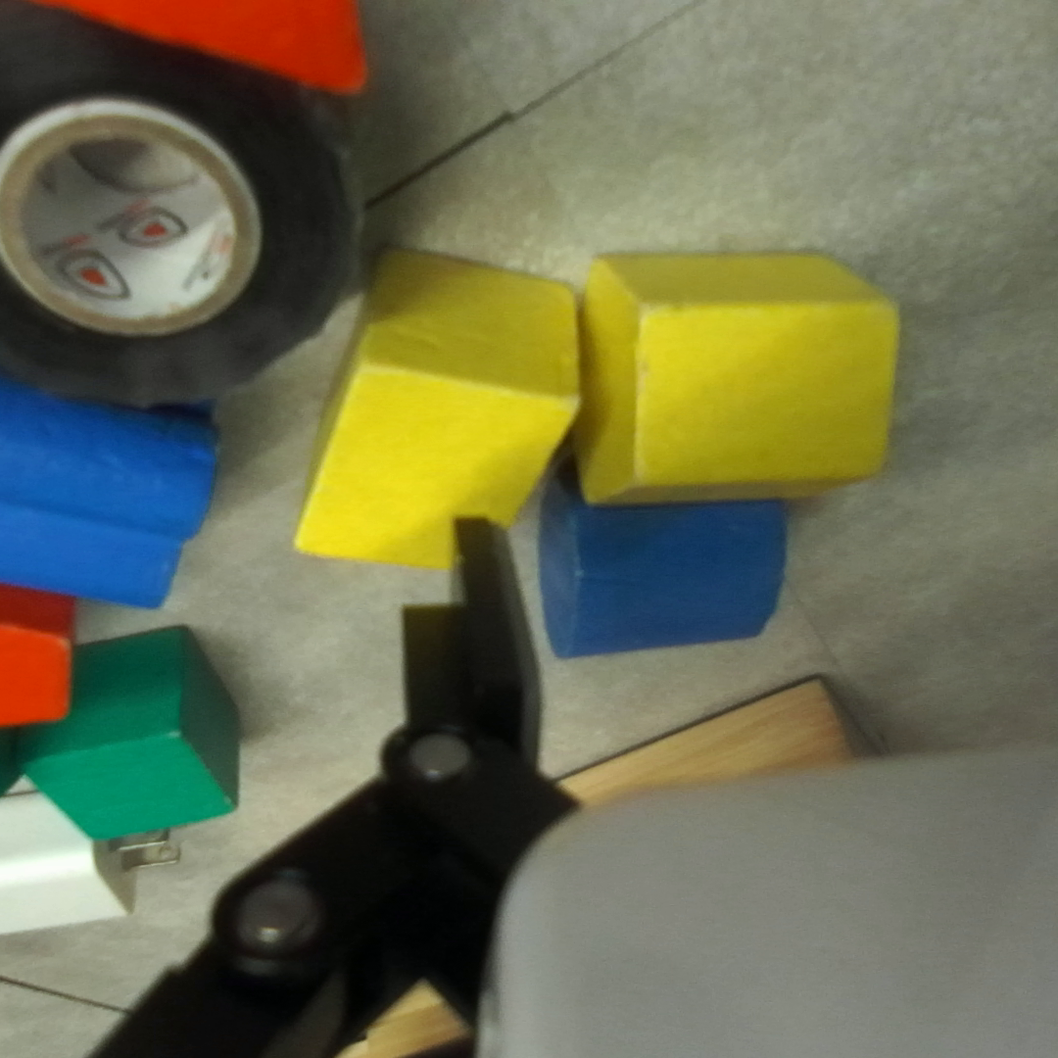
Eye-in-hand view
> Assuming identical actual sizes, which would cover more pixels: the yellow block near (456, 391) or the green block near (128, 762)?
The yellow block
> A list sorted from nearest to farthest from the camera puts the yellow block near (456, 391) before the green block near (128, 762). Is that order wrong or correct?
Correct
> A curtain drawn sideways across the camera's view hides the green block near (128, 762) sooner than the yellow block near (456, 391). Was it drawn from the right or left?
Left
> Would pulling the yellow block near (456, 391) toward the green block near (128, 762) mean dragging it to the right in the image?
No
